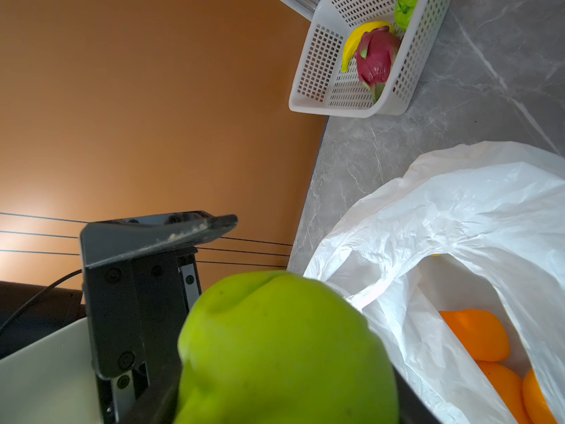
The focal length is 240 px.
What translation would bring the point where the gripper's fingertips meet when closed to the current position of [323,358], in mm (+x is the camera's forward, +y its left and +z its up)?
(-34, -13, 13)

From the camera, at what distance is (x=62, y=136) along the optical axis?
466 millimetres

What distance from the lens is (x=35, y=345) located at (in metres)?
0.113

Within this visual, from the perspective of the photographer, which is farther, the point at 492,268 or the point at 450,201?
the point at 450,201

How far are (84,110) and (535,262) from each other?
0.694 metres

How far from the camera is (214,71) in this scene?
0.561 m

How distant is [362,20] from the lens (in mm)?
565

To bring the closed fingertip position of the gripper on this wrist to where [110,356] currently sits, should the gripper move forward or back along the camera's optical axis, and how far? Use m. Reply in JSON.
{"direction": "forward", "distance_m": 0.019}

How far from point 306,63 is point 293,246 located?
480 mm

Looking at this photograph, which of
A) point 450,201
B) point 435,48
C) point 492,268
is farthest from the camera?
point 435,48

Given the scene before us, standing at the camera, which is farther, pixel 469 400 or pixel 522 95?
pixel 522 95

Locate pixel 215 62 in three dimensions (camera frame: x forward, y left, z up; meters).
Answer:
(0.558, 0.160, 0.336)

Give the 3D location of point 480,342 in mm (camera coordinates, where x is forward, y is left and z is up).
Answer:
(272, -221, -136)

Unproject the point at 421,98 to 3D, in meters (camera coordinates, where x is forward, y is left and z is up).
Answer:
(0.433, -0.254, 0.195)

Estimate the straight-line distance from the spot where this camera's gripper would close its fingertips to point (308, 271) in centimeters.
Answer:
20.7

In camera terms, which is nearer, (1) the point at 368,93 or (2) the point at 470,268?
(2) the point at 470,268

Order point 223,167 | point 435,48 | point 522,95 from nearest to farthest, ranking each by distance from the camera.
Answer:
point 522,95 < point 435,48 < point 223,167

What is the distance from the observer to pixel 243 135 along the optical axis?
24.78 inches

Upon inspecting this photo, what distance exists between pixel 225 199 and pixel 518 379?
601 mm

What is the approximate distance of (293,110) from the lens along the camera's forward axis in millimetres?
631

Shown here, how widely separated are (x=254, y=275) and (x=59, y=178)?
1.985 feet

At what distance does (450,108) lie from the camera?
1.272 feet

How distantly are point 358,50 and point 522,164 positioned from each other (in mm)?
386

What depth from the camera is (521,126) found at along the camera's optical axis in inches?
12.21

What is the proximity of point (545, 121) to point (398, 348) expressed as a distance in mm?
315

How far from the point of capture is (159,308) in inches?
5.52

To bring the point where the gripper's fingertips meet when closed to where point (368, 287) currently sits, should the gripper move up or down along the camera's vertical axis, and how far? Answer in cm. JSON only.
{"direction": "down", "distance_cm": 2.8}
